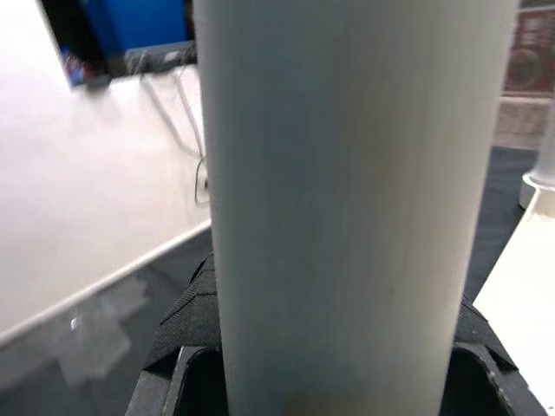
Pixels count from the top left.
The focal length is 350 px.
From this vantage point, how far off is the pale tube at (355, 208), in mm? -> It's about 45 millimeters away.
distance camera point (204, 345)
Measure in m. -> Roughly 0.061 meters.
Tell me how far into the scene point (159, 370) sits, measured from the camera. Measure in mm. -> Maybe 59 millimeters.
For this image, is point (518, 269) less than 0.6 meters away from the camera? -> Yes
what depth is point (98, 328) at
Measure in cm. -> It's roughly 33.5 centimeters from the lens.
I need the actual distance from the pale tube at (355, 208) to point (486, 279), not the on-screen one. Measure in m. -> Around 0.341 meters.
